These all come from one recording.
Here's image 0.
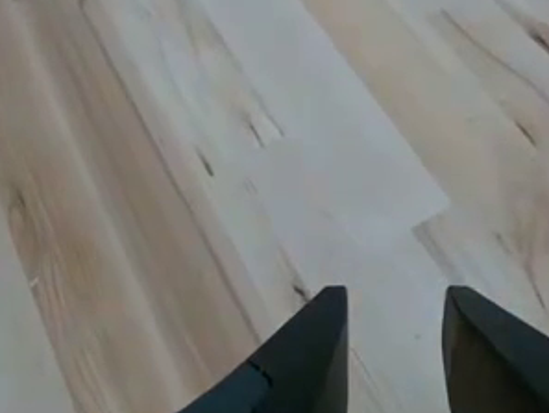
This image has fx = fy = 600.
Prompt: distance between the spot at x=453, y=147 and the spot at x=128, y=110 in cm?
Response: 15.8 cm

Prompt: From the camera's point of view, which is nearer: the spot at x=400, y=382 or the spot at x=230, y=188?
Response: the spot at x=400, y=382

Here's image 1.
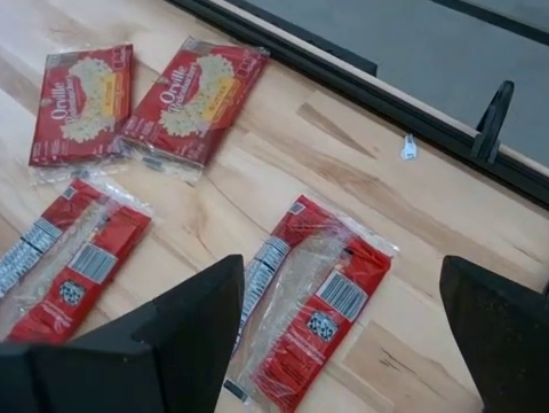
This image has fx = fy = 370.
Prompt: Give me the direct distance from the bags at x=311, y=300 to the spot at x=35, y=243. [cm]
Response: 27.7 cm

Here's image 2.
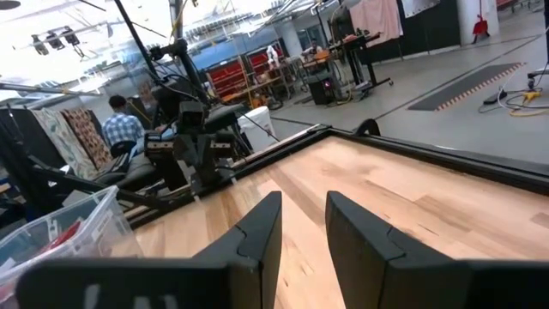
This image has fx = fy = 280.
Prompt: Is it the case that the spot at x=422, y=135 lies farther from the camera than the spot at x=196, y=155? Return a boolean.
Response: true

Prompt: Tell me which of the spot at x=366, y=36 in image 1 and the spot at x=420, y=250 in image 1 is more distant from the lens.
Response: the spot at x=366, y=36 in image 1

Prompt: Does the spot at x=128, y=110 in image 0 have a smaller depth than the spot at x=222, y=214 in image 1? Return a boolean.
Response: true

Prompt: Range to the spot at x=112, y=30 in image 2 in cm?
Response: 483.7 cm

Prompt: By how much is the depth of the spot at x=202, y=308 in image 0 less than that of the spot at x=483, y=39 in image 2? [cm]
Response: 496.2 cm

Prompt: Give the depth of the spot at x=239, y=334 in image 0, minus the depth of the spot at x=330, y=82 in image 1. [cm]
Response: -17.2 cm

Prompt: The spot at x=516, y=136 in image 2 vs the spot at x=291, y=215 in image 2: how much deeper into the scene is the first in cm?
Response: 165.3 cm

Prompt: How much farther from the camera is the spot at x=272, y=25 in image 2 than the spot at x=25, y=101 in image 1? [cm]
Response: 504.5 cm

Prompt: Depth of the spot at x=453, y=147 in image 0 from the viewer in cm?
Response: 25.4 cm

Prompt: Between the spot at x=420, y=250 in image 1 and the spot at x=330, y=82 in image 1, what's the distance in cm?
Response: 21.4 cm

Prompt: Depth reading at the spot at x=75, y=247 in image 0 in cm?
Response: 27.7 cm

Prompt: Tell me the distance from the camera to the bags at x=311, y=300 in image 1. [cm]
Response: 31.2 cm

